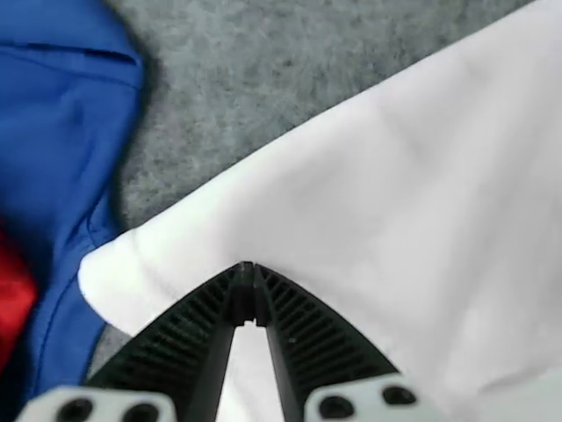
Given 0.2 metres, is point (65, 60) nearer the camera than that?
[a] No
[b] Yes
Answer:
b
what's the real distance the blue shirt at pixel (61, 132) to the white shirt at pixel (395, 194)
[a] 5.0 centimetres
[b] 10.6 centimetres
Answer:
b
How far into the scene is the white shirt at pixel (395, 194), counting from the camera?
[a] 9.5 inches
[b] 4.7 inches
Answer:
b
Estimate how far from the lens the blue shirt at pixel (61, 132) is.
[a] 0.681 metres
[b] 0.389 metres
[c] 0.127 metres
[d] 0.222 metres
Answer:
c
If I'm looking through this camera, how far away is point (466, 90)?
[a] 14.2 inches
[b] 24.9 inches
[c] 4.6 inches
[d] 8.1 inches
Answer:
c
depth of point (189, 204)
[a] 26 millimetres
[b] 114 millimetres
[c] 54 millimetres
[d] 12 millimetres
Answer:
b
